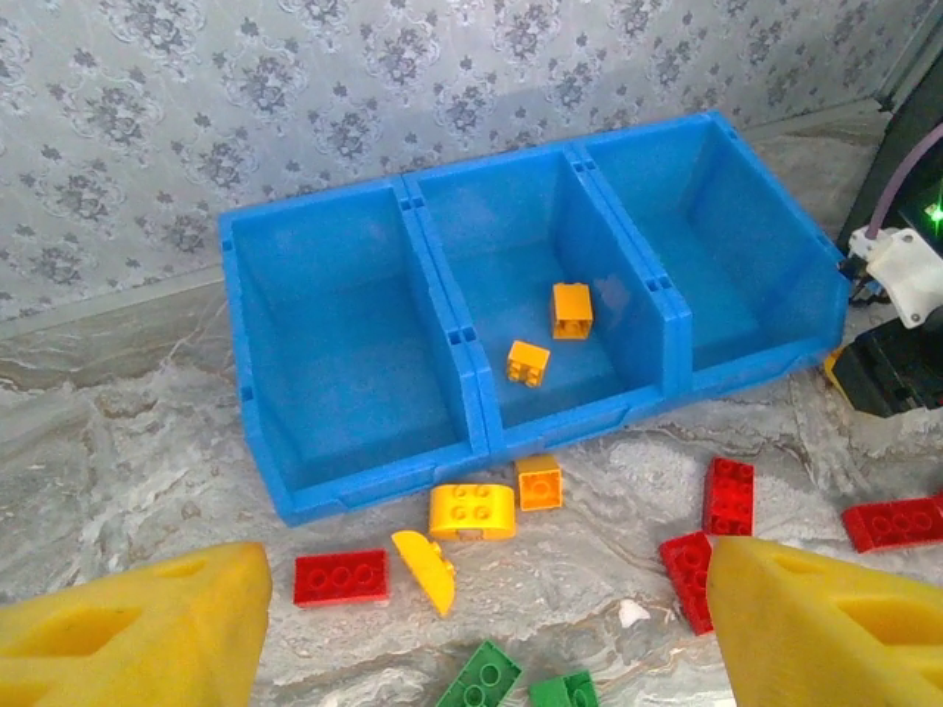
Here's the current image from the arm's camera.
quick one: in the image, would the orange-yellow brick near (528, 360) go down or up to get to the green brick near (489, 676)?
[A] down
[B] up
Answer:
A
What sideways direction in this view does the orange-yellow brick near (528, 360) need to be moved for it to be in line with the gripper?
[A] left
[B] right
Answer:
A
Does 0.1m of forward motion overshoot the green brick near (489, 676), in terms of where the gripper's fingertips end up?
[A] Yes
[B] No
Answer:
B
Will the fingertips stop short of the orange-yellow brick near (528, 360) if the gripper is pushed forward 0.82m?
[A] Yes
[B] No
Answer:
B
